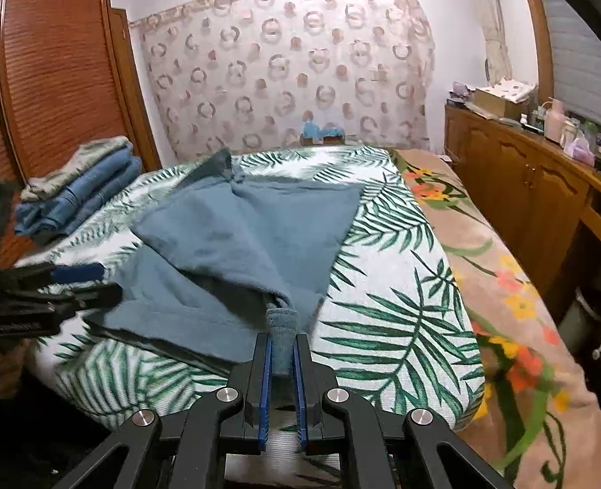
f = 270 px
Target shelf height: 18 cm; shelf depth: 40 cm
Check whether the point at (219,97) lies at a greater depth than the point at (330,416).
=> yes
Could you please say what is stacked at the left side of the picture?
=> A pile of folded clothes
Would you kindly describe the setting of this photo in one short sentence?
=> This looks like a bedroom.
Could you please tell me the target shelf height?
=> The target shelf height is 18 cm.
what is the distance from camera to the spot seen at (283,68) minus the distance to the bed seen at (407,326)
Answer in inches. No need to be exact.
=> 63 inches
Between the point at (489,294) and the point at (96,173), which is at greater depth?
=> the point at (489,294)
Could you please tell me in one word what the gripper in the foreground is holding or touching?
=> Cloth
